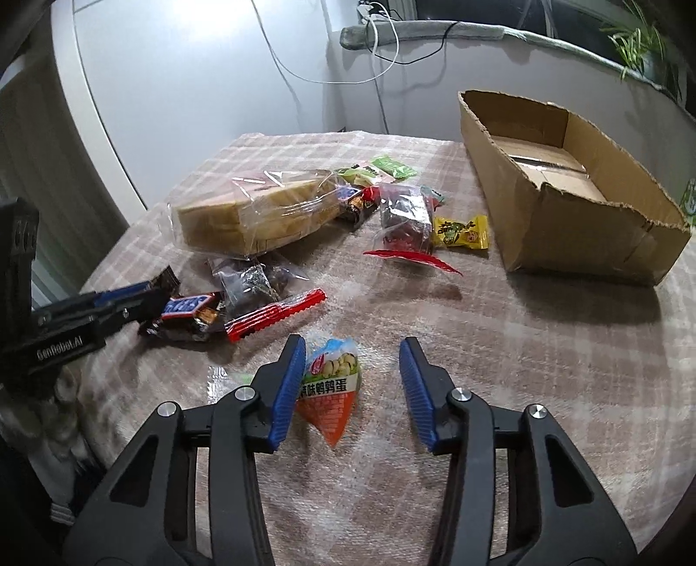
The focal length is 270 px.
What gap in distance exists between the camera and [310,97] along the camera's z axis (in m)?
0.557

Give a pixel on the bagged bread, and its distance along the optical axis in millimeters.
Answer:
(257, 218), 127 millimeters

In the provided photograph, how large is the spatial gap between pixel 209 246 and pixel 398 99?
0.670 m

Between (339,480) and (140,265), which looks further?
(140,265)

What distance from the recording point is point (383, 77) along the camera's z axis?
0.562 m

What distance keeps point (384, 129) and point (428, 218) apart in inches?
26.23

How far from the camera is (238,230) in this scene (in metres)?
0.127

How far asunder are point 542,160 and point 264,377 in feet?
1.071

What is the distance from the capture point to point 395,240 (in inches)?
5.60

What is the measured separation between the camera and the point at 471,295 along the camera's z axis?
138mm

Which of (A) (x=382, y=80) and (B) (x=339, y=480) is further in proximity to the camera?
(A) (x=382, y=80)

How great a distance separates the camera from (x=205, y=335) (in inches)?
5.18

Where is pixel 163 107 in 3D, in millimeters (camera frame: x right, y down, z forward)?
(-286, -256, 275)

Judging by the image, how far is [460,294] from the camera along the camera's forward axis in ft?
0.460

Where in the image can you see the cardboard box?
(566,187)

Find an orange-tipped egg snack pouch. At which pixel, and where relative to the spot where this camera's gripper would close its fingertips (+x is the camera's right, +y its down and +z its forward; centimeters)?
[333,392], offset (-0.8, 1.0, -2.9)

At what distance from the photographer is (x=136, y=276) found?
201 millimetres

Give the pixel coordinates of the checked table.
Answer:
(544, 348)

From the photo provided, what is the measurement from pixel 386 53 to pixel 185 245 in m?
0.665

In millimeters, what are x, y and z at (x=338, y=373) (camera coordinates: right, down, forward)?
(-4, 39, 103)

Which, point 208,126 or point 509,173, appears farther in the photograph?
point 208,126
